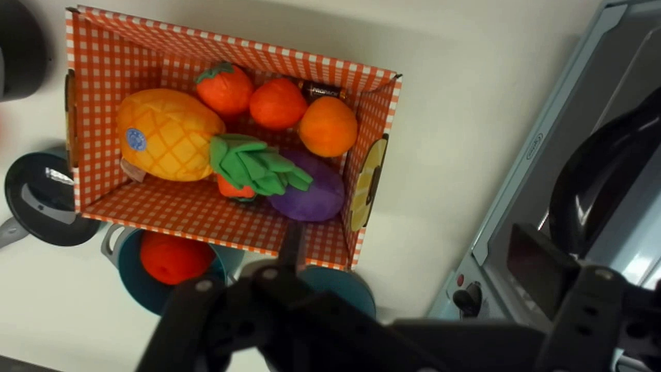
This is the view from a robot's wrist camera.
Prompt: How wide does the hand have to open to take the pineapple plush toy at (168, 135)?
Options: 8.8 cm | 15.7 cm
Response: 8.8 cm

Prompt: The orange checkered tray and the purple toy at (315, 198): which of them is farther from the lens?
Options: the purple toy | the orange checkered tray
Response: the purple toy

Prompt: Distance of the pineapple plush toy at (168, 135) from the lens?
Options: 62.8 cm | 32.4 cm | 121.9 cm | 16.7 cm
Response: 32.4 cm

